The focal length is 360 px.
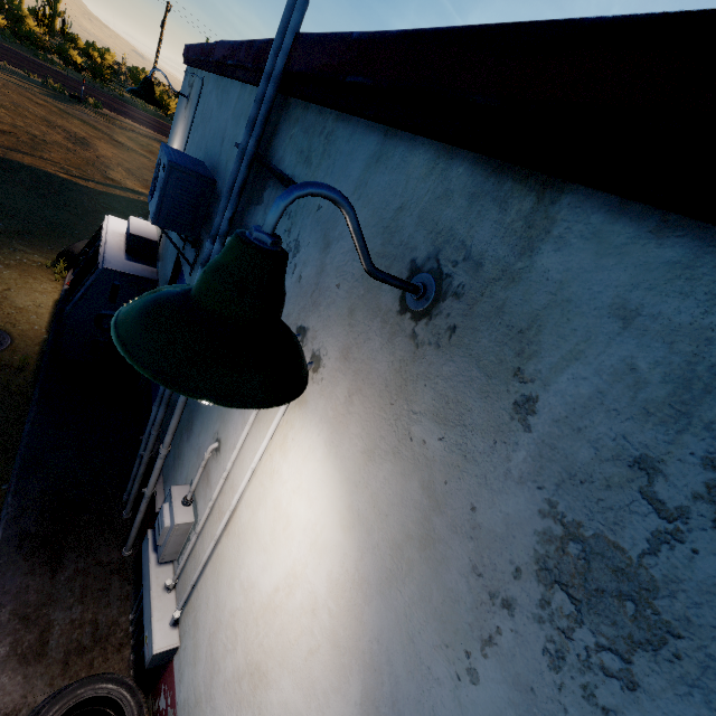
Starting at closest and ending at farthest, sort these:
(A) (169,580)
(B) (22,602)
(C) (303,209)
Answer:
1. (C) (303,209)
2. (A) (169,580)
3. (B) (22,602)

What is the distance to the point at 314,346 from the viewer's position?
1506 millimetres

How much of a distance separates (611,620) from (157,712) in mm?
3100

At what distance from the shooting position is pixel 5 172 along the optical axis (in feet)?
30.6

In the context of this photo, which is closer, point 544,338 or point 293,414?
point 544,338

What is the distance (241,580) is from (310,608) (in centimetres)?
61

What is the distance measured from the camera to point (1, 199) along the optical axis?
8016mm

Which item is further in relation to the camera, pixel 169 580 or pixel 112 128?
pixel 112 128

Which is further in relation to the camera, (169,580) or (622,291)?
(169,580)

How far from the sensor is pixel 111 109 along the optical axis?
75.5 feet

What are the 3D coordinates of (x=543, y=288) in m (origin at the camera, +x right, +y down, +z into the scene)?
(0.41, -0.16, 0.80)

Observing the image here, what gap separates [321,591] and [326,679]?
25 centimetres

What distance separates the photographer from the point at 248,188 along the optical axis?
97.8 inches

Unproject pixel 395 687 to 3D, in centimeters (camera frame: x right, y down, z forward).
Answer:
(10, 87, 94)

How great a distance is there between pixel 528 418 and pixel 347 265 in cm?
90

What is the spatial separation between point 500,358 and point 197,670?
2.36 meters

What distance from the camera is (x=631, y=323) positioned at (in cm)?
66

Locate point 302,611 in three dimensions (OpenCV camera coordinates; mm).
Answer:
(-201, 921, 1302)

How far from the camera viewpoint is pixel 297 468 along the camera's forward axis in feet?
4.83

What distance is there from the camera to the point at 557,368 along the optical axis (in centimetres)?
75

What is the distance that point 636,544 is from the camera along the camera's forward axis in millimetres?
610

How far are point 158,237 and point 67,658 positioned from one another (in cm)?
506

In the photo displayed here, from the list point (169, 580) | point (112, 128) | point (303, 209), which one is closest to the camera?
point (303, 209)
